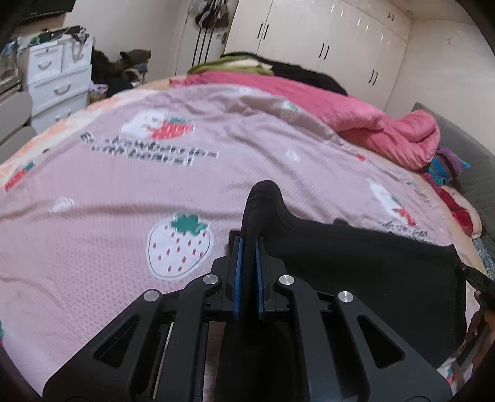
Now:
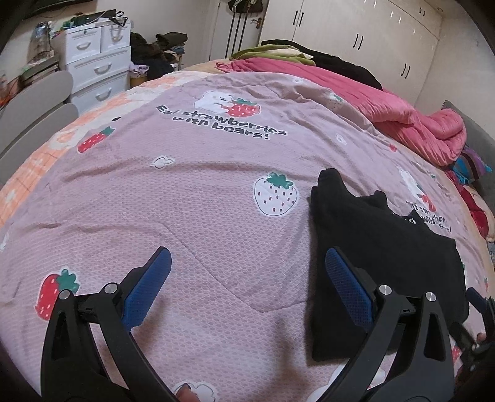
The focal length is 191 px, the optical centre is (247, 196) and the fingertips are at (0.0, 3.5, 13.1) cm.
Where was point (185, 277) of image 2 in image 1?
[69, 345]
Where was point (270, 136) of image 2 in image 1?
[194, 161]
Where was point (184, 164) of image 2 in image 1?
[76, 208]
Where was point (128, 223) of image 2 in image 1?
[28, 277]
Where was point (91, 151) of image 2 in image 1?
[13, 191]
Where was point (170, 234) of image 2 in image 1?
[58, 295]
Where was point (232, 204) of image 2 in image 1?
[119, 261]
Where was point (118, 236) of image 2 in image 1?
[22, 290]
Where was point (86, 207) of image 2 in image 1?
[3, 254]
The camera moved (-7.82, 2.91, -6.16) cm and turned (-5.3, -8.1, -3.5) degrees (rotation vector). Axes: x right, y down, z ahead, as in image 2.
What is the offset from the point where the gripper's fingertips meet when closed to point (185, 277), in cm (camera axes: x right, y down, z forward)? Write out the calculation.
In image 1: (69, 345)
Lens distortion: too large to triangulate
Estimated depth ≈ 14.9 cm
Right of the camera ≈ -5.4 cm
Down from the camera ≈ 7.0 cm
Offset = (right, down, depth) − fingertips = (-5.4, 7.0, 14.9) − (0.0, 3.5, 13.1) = (-5.4, 3.5, 1.8) cm
Between the fingers? no
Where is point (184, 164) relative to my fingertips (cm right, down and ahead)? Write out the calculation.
In image 1: (76, 208)
Lens distortion: too large to triangulate
Estimated depth ≈ 23.2 cm
Right of the camera ≈ -8.1 cm
Down from the camera ≈ -4.1 cm
Offset = (right, down, depth) − fingertips = (-8.1, -4.1, 23.2) − (0.0, 3.5, 13.1) = (-8.1, -7.6, 10.1) cm
Between the fingers? no
